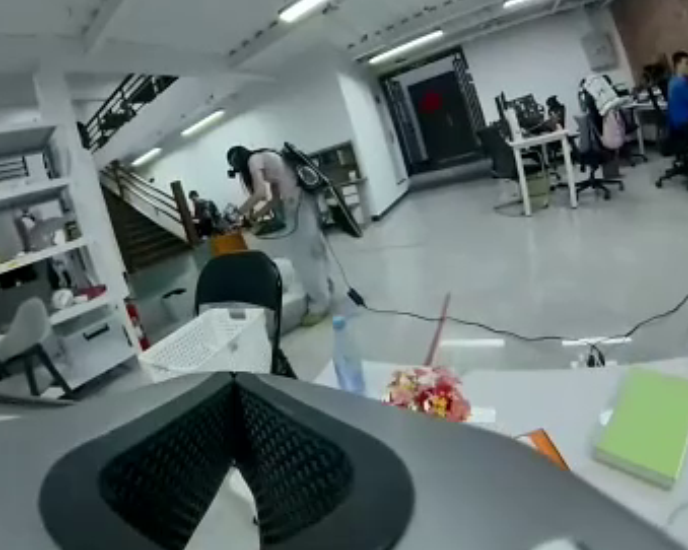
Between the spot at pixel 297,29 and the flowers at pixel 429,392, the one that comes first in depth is the flowers at pixel 429,392.
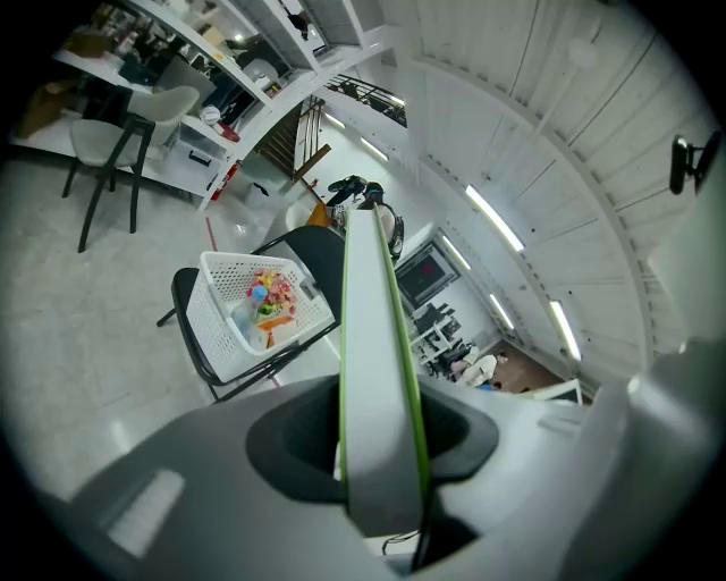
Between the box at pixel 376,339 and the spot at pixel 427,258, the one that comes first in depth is the box at pixel 376,339.
